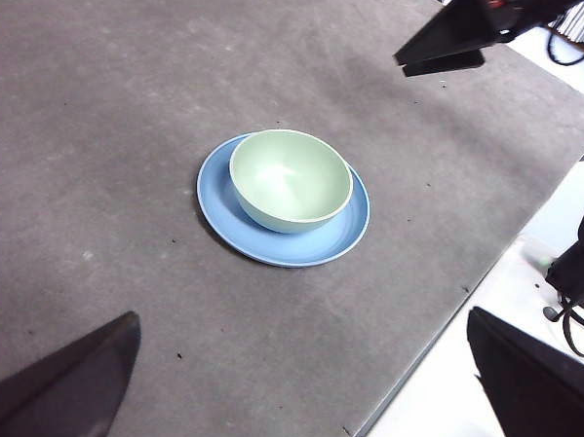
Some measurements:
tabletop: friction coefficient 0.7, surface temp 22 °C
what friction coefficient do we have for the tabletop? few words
0.7 friction coefficient
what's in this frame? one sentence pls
A pale green bowl sits on a blue plate on a grey-brown surface, with dark gripper parts at the edges of the view.
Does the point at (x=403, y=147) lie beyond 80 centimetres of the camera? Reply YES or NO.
NO.
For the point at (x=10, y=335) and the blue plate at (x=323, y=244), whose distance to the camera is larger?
blue plate at (x=323, y=244)
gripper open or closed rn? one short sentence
The gripper is open.
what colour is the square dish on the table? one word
Round
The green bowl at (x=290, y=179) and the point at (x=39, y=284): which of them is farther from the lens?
green bowl at (x=290, y=179)
